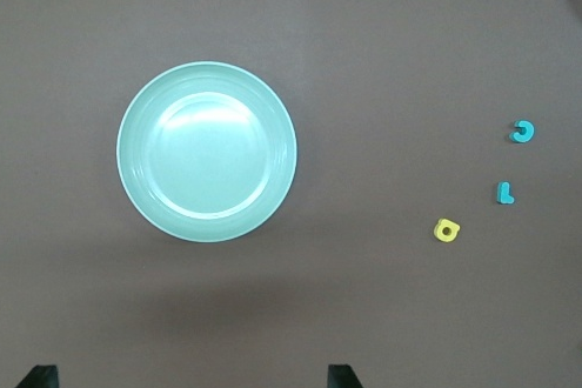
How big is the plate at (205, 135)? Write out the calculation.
Actual size ≈ 19.7 cm
Edges: (206, 62), (206, 241)
Size in pixels = 241 − 62 = 179 px
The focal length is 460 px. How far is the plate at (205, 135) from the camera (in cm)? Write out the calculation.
Distance = focal length × actual size ÷ size in pixels = 460 × 19.7 ÷ 179 = 50.6 cm
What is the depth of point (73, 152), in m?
0.52
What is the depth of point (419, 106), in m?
0.52
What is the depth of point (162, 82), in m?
0.50
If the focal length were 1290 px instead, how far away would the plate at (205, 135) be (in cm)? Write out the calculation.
Distance = focal length × actual size ÷ size in pixels = 1290 × 19.7 ÷ 179 = 142.0 cm
